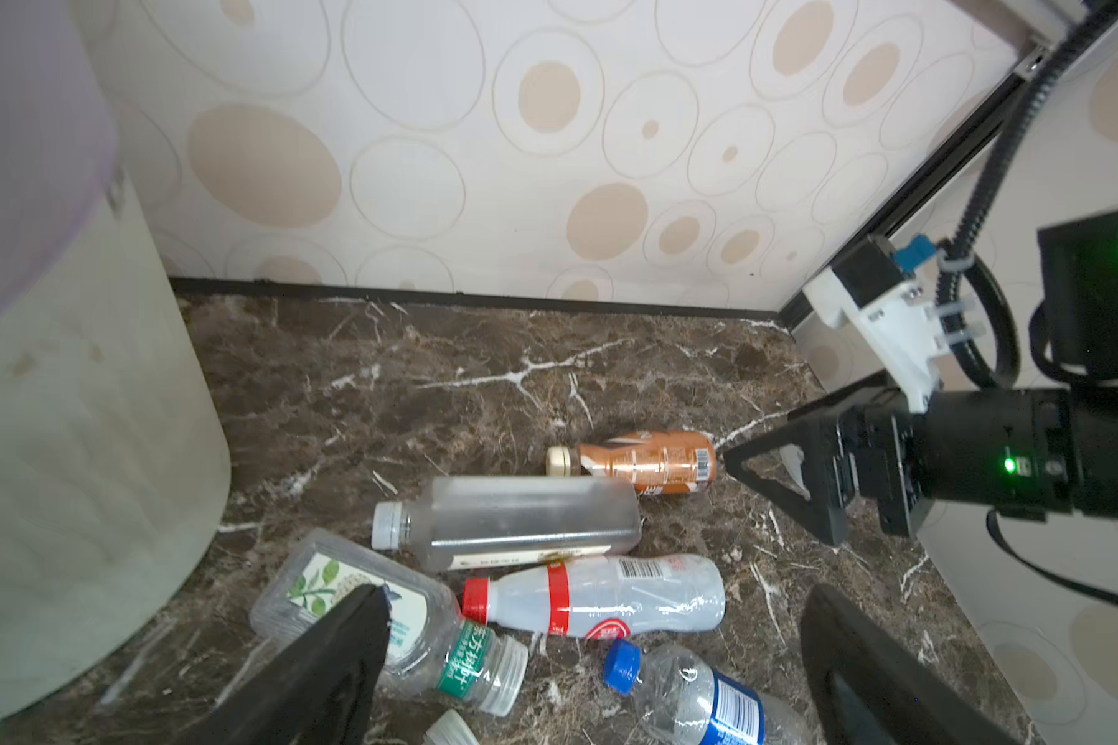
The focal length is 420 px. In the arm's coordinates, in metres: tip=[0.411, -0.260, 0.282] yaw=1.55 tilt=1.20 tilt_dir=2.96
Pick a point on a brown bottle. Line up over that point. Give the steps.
Brown bottle: at (646, 463)
Spot straight below the gripper: (438, 710)
Offset right in the image ≈ 0.143 m
Offset up in the image ≈ 0.172 m
Image right, in the arm's axes = (cos(yaw), sin(yaw)) = (cos(1.55), sin(1.55)) = (0.021, 1.000)
Image up, in the arm's axes = (-sin(yaw), cos(yaw)) = (-1.000, 0.021)
Move = offset right * image right + offset up * image up = 0.143 * (0.021, 1.000) + 0.172 * (-1.000, 0.021) = (-0.169, 0.147) m
Goal = tip + move = (0.411, -0.260) + (-0.169, 0.147) = (0.242, -0.113) m
Distance to move = sqrt((-0.169)^2 + 0.147^2) = 0.224 m
Already lined up (within 0.02 m)? 0.224 >= 0.02, so no
